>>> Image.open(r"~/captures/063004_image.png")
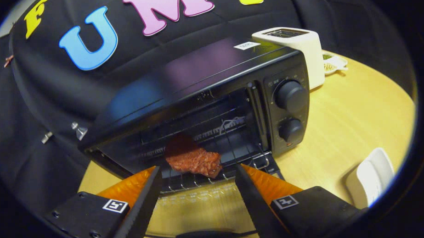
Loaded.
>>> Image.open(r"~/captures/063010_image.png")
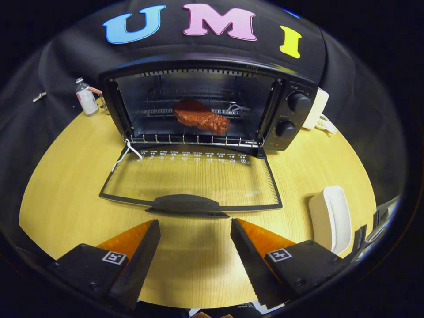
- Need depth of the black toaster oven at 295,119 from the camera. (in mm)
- 198 mm
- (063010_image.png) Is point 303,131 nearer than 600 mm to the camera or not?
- Yes
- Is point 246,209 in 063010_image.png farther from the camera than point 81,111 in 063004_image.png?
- No
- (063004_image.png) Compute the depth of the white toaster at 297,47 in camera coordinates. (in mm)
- 232 mm
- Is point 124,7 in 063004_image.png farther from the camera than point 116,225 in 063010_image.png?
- Yes
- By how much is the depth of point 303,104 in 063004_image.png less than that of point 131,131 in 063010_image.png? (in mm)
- 86 mm
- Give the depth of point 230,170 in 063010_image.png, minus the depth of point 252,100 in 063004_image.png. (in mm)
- 115 mm
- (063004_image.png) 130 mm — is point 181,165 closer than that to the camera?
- No
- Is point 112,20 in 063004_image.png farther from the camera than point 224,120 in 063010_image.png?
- Yes
